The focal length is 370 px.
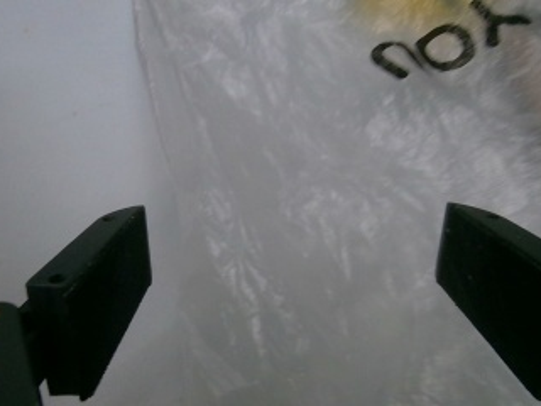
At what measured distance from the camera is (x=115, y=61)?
0.714 feet

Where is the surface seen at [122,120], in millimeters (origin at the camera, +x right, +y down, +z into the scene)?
(-78, -43, 189)

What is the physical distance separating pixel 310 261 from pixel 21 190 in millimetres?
137

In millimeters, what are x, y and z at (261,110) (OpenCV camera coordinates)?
(-5, -47, 188)

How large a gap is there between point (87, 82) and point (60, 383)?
18.8 cm

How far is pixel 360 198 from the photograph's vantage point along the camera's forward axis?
0.157m

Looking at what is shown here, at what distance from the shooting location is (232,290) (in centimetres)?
13.6

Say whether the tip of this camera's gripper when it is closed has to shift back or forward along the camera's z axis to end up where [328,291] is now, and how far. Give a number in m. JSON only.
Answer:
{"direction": "forward", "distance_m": 0.021}

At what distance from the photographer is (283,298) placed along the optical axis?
0.134 meters

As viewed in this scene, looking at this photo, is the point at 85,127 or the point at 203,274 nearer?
the point at 203,274

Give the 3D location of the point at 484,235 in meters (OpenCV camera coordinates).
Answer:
(0.048, 0.007, 0.084)

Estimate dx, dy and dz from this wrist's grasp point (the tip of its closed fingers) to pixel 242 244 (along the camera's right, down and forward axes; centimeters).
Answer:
(-1.6, 0.9, 3.3)

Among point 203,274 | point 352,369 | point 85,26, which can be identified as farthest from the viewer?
point 85,26

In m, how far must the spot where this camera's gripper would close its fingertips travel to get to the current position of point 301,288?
0.033

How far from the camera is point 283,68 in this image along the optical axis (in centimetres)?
20.5

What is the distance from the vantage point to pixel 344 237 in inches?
5.81

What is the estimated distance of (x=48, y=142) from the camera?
18.3cm

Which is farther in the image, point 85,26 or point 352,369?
point 85,26

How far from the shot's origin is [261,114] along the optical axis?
0.187m

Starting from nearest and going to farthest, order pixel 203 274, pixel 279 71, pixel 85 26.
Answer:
pixel 203 274
pixel 279 71
pixel 85 26

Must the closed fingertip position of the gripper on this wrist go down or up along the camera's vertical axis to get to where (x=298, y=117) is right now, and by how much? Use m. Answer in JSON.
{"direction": "up", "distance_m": 0.050}

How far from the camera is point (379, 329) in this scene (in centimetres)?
12.7

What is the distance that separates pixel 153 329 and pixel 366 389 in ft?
0.244

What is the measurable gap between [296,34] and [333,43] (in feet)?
0.075

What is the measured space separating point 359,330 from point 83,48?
0.230 m

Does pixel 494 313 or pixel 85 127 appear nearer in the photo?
pixel 494 313

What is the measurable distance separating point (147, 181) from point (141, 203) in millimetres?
12
